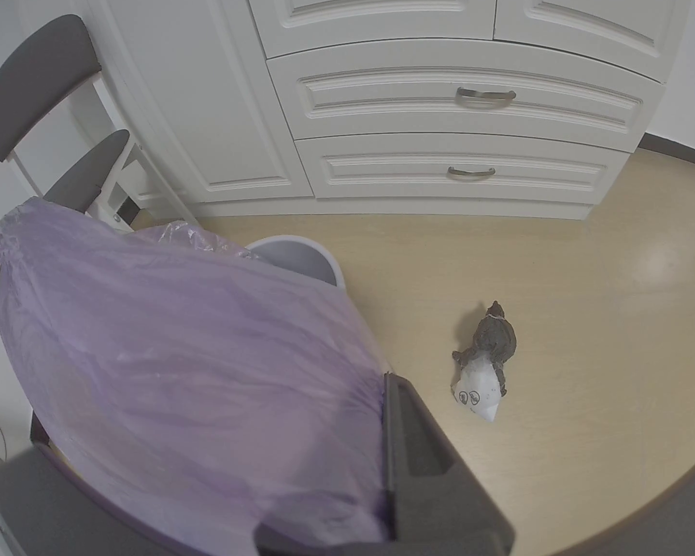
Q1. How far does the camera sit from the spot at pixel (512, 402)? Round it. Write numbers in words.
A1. Forty centimetres.

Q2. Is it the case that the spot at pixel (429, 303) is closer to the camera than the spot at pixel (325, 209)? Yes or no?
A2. Yes.

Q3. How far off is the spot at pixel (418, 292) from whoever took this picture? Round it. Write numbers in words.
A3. Fifty-six centimetres.

